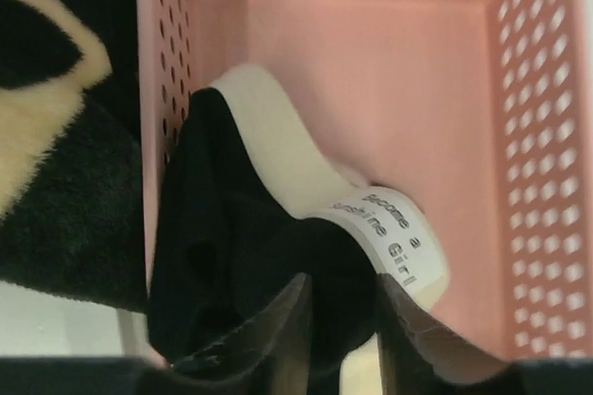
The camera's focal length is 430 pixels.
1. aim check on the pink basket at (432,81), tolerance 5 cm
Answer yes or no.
no
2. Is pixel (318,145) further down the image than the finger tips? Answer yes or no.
no
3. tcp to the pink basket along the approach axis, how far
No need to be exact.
approx. 18 cm
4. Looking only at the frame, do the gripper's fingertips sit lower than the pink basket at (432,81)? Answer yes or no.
yes
